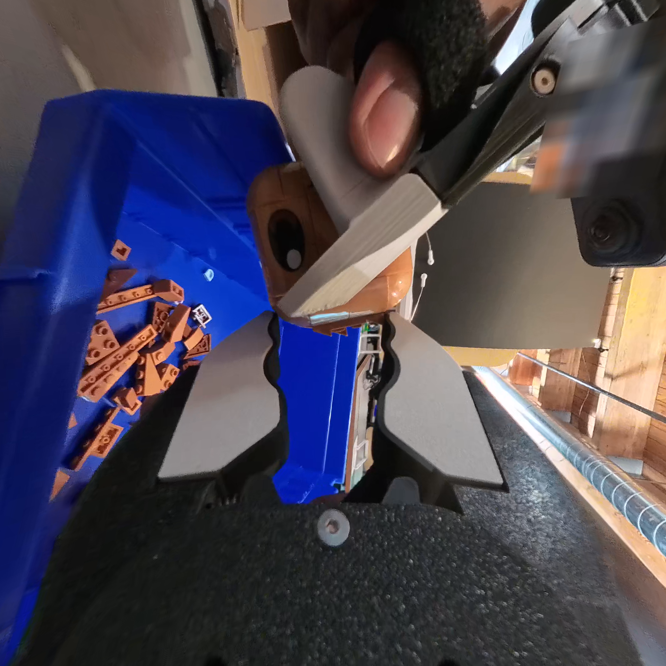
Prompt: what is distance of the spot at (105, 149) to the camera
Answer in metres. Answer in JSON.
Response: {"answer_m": 0.10}

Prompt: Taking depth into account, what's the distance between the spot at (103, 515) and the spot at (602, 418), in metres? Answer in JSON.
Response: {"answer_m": 4.06}

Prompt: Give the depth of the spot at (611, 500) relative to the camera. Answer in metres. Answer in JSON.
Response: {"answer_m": 2.10}

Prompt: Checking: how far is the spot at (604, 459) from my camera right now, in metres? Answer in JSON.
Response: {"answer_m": 2.37}

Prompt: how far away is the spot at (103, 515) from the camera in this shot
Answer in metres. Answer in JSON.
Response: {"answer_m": 0.05}

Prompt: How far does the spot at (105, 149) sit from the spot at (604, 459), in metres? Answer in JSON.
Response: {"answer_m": 3.48}

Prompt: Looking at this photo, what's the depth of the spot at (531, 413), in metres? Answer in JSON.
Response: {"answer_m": 3.52}

